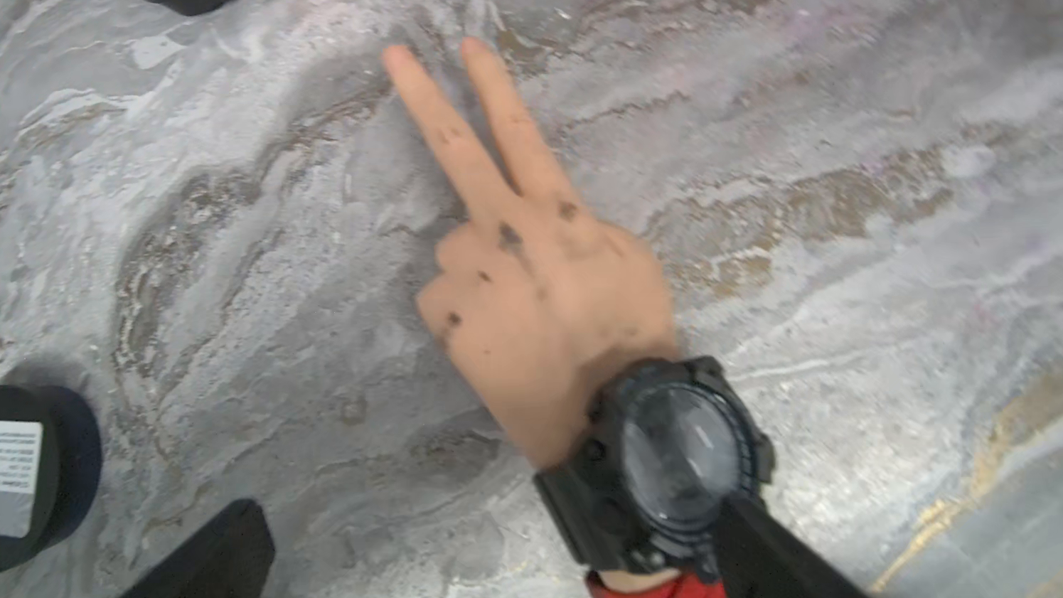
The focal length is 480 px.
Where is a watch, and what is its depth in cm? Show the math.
Pixel: (677, 468)
Edge pixels: (591, 570), (734, 392)
Span in pixels = sqrt((734 - 591)^2 + (570 - 392)^2) = 228 px
Physical span ≈ 6.4 cm
Distance = focal length * physical span / span in pixels = 480 * 6.4 / 228 = 13.5 cm
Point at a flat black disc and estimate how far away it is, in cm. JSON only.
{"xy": [4, 484], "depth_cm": 23.0}
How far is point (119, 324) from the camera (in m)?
0.255
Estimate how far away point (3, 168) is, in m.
0.292
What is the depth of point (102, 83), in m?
0.283
